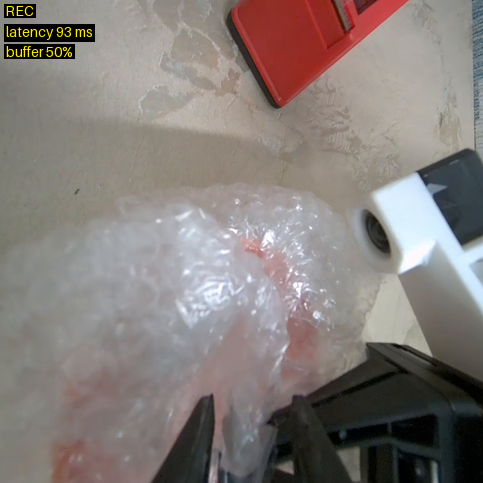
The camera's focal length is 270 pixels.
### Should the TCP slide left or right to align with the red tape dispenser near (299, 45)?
Right.

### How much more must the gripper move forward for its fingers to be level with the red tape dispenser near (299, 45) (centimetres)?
Roughly 12.1 cm.

